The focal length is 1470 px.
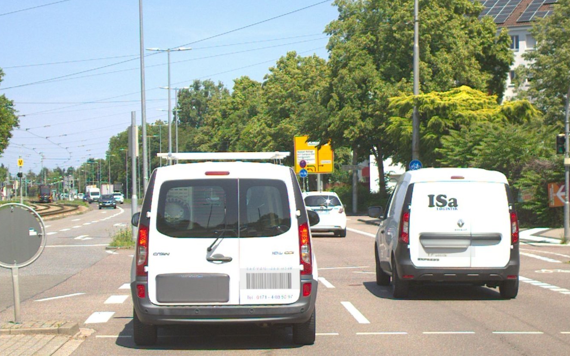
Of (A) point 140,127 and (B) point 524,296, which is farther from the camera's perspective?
(A) point 140,127

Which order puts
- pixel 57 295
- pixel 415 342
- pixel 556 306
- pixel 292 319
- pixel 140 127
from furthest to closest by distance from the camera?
1. pixel 140 127
2. pixel 57 295
3. pixel 556 306
4. pixel 415 342
5. pixel 292 319

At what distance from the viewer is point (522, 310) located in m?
18.1

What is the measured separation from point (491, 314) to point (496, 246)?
73.0 inches

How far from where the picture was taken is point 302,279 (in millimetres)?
13257

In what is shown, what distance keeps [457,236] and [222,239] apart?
6541mm

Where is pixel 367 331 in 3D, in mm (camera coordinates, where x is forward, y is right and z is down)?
(15477, 866, 1605)

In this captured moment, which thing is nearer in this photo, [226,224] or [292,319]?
[292,319]

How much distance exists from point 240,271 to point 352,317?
4.22 m

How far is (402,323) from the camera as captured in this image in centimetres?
1635

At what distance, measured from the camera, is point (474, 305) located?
61.8 ft

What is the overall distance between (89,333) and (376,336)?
3004 mm

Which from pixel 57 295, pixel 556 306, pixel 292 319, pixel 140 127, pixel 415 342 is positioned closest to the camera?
pixel 292 319

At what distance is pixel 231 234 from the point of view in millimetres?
13102

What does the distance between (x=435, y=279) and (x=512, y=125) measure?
3636cm

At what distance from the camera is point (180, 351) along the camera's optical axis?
44.2 feet

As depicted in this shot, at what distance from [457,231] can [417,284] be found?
945 mm

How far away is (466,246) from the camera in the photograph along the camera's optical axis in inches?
754

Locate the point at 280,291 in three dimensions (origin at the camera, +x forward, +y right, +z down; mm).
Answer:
(13206, -42, 1009)

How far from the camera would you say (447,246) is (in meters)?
19.2

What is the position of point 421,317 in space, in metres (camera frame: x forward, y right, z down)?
(16.91, 1.57, 1.60)

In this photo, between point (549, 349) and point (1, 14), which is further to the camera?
point (1, 14)

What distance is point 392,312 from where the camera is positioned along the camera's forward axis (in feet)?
58.1
